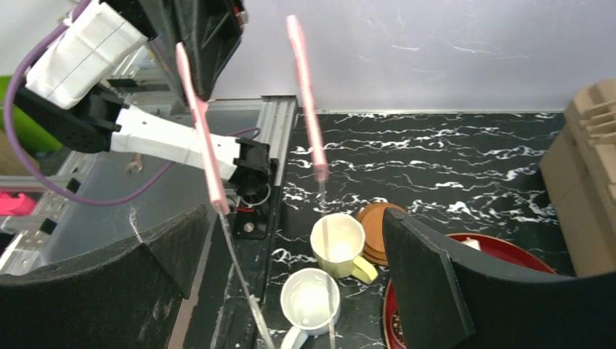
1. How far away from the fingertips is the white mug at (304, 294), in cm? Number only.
38.1
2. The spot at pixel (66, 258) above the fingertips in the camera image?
no
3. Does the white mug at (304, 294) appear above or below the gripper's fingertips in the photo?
below
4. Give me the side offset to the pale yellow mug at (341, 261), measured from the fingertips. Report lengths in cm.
right: 5.7
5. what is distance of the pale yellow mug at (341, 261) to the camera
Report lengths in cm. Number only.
46.2
